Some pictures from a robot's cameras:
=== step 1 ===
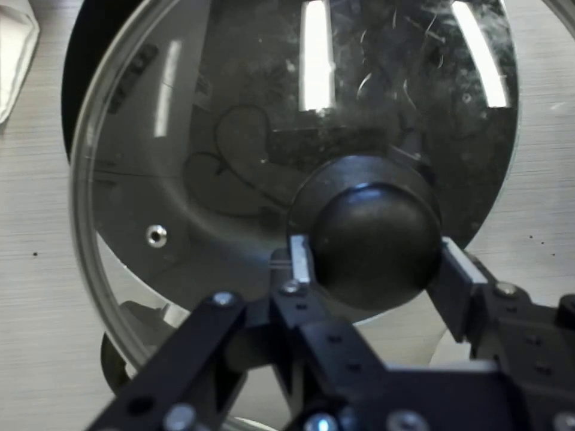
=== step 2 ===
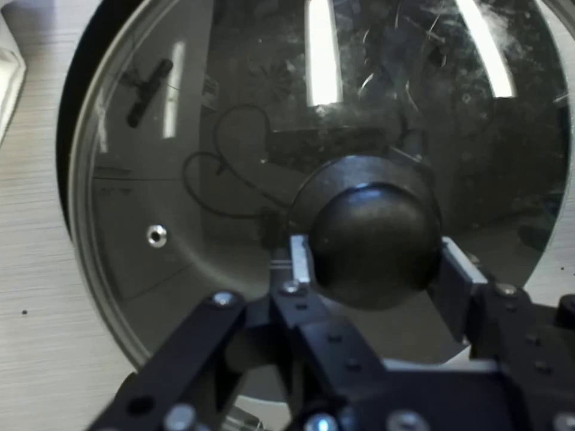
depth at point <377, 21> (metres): 0.186
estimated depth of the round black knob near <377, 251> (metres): 0.153
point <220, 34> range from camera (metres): 0.190
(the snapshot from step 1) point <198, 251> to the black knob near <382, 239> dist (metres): 0.094
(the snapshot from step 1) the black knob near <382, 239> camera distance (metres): 0.150
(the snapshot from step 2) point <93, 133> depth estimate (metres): 0.201
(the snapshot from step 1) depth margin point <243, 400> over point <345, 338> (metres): 0.299
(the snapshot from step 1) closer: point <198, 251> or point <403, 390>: point <403, 390>
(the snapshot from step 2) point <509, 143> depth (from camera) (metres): 0.197
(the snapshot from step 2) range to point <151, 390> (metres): 0.086
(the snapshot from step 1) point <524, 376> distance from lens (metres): 0.085
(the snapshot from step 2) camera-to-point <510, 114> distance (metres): 0.195
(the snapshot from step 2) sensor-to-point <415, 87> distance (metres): 0.191
